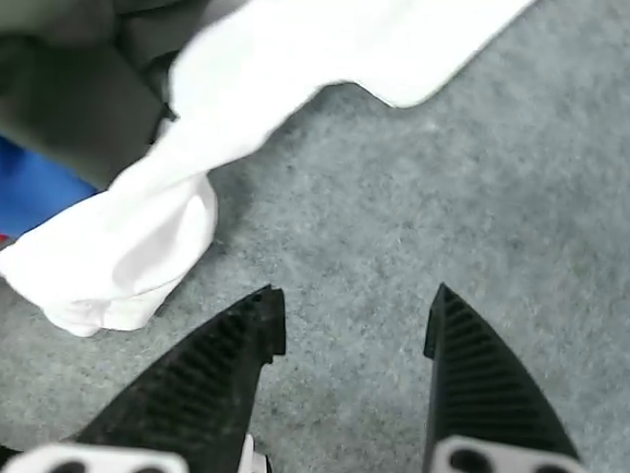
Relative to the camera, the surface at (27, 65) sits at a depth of 167 millimetres.
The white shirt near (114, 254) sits 205 millimetres from the camera.
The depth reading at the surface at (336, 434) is 281 millimetres.
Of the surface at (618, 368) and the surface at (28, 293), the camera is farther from the surface at (618, 368).
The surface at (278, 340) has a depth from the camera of 130 millimetres.
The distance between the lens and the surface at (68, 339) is 260 millimetres.
